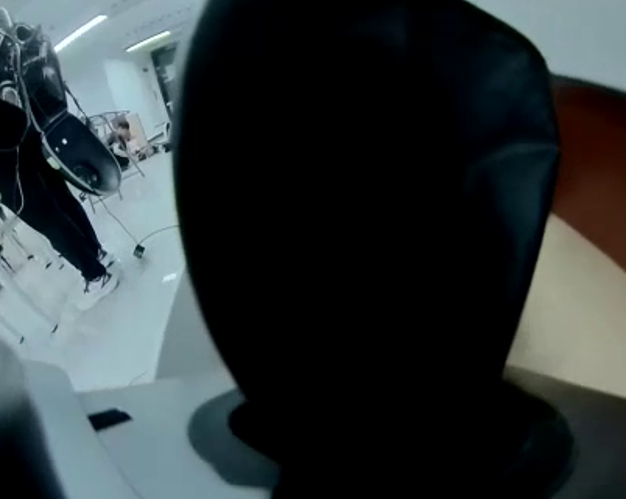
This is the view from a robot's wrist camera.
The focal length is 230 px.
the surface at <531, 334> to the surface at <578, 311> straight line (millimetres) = 42
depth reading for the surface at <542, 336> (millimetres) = 111
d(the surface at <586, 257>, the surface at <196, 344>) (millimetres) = 311
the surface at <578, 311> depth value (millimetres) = 99
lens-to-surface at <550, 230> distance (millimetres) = 139
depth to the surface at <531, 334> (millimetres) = 117
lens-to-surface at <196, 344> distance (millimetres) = 165
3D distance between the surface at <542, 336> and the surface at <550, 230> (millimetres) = 100
